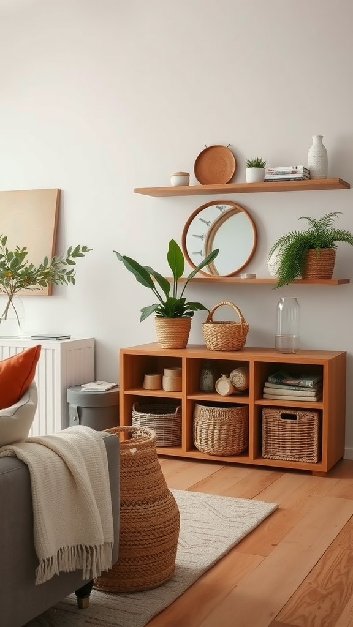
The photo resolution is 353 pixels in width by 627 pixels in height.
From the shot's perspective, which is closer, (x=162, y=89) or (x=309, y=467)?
(x=309, y=467)

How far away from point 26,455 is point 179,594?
782 mm

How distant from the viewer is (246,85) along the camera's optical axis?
4270mm

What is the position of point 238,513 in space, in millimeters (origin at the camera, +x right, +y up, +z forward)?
(268, -871, 3150)

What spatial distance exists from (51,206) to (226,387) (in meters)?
1.79

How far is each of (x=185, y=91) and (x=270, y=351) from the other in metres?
1.69

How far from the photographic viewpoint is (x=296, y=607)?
7.40 ft

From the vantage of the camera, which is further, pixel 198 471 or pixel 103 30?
pixel 103 30

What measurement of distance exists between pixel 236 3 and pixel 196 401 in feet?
7.76

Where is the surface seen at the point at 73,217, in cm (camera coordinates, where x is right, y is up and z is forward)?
(-69, 64, 482)

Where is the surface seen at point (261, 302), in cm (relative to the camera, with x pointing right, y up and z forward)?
(51, 7, 430)

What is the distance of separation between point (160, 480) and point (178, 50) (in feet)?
9.72

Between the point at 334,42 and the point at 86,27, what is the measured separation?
1657 millimetres

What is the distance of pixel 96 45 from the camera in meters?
4.70

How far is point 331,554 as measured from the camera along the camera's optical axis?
2695 millimetres

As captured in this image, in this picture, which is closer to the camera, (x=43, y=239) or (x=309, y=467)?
(x=309, y=467)

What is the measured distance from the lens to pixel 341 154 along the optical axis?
4.08 meters

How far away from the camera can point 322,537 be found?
9.45 feet

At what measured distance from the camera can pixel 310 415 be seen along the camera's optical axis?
12.4ft

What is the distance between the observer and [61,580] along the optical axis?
206cm

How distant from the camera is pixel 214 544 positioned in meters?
2.78
